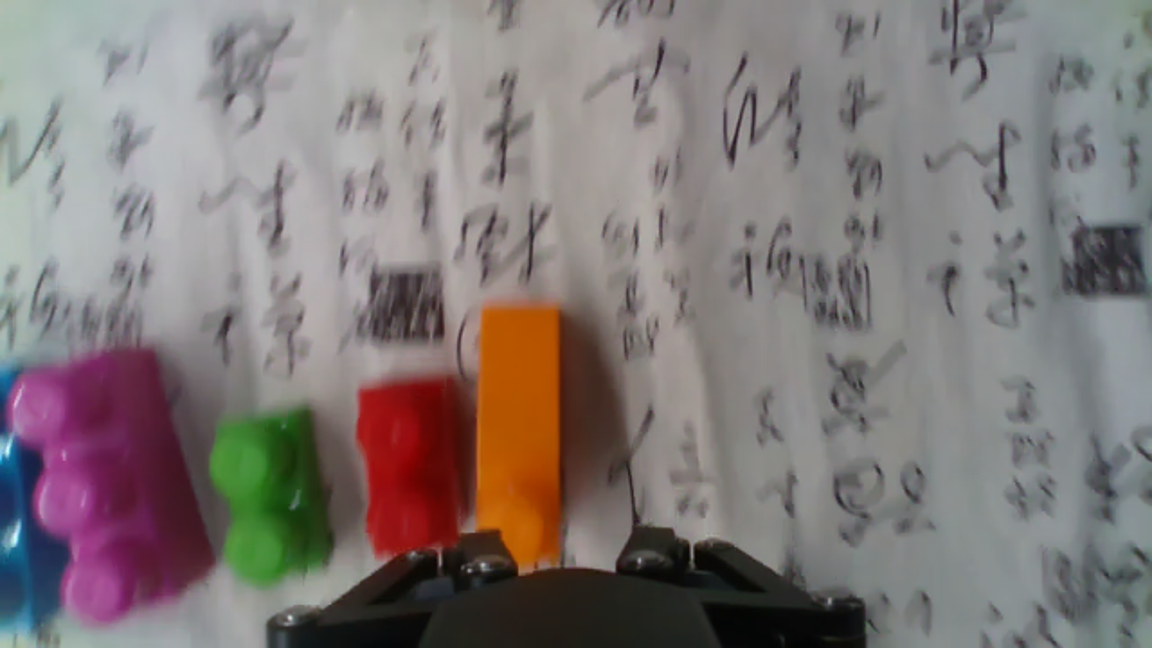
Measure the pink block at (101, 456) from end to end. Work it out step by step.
True size ≈ 9.0 cm
Edges: (74, 360), (144, 606)
Size in pixels = √((144 - 74)² + (606 - 360)²) = 256 px
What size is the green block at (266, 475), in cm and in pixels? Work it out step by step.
True size ≈ 6.1 cm
Edges: (256, 415), (284, 577)
Size in pixels = √((284 - 256)² + (577 - 415)²) = 164 px
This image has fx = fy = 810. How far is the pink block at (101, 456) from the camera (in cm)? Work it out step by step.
Distance = focal length · true size / size in pixels = 810 · 9.0 / 256 = 28.5 cm
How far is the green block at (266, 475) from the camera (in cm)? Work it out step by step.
Distance = focal length · true size / size in pixels = 810 · 6.1 / 164 = 30.1 cm
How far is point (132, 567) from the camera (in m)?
0.28
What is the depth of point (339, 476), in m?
0.34
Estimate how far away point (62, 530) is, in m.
0.28
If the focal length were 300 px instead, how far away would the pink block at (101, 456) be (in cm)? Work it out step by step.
Distance = focal length · true size / size in pixels = 300 · 9.0 / 256 = 10.5 cm
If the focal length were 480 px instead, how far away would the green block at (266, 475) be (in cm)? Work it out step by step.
Distance = focal length · true size / size in pixels = 480 · 6.1 / 164 = 17.9 cm
